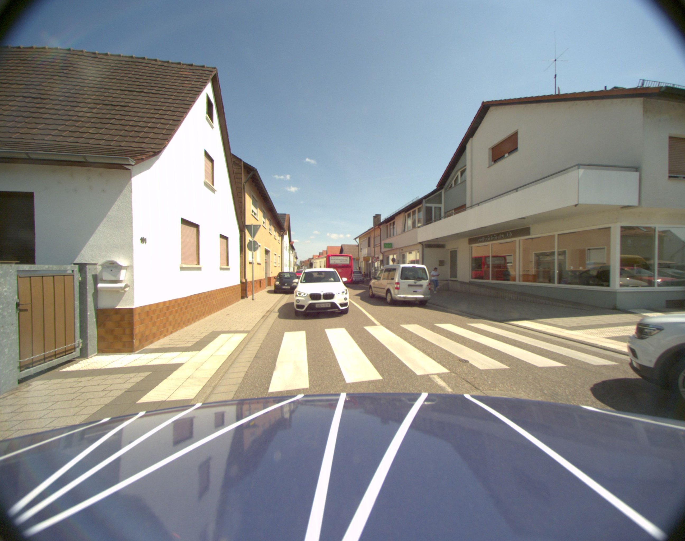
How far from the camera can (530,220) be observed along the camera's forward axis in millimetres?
9534

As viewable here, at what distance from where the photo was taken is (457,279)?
58.0 ft

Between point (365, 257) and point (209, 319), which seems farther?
point (365, 257)

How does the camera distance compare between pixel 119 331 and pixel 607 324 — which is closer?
pixel 119 331

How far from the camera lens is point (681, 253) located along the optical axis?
32.2ft

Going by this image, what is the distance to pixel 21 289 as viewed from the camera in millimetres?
3270

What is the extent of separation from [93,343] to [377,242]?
2792cm

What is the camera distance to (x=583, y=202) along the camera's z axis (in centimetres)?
732

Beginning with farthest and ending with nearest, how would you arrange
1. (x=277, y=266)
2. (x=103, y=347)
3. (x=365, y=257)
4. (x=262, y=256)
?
(x=365, y=257) → (x=277, y=266) → (x=262, y=256) → (x=103, y=347)

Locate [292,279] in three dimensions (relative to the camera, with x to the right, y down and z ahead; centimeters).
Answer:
(-376, 48, 1750)

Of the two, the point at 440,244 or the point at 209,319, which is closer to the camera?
the point at 209,319

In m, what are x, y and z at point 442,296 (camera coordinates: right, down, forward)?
(5.73, 1.37, 13.97)

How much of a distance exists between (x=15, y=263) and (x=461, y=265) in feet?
61.1

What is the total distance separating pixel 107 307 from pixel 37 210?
1953 millimetres

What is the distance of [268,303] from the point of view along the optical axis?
1199cm

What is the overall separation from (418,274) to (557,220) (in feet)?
19.7

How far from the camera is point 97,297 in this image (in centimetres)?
416

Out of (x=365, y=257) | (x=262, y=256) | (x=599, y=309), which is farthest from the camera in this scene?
(x=365, y=257)

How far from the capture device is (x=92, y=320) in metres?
4.20

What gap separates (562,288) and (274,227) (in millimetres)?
22558

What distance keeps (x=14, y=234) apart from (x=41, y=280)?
162cm

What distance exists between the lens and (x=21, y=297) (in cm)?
327

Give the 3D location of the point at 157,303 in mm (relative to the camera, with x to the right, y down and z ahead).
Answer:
(-4017, 643, 5195)
